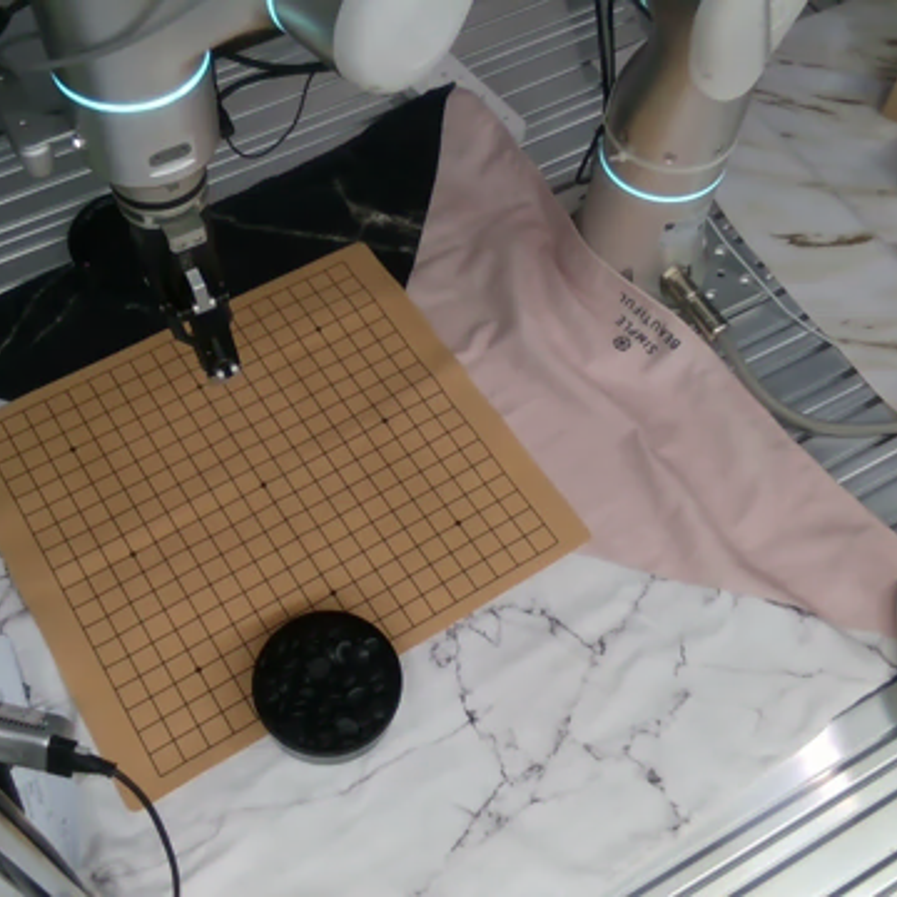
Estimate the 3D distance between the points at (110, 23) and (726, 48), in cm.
52.5
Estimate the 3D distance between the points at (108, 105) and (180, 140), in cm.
5.0
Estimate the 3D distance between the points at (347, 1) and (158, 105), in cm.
15.2
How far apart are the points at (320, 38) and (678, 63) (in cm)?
43.1
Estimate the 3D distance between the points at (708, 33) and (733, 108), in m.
0.12
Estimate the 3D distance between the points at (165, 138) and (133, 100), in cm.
3.9
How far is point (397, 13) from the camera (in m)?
0.64
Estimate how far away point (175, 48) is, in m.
0.69
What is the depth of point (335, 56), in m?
0.66
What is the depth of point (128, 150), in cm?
73.8
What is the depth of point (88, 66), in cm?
67.8
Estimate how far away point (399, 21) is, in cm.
64.2
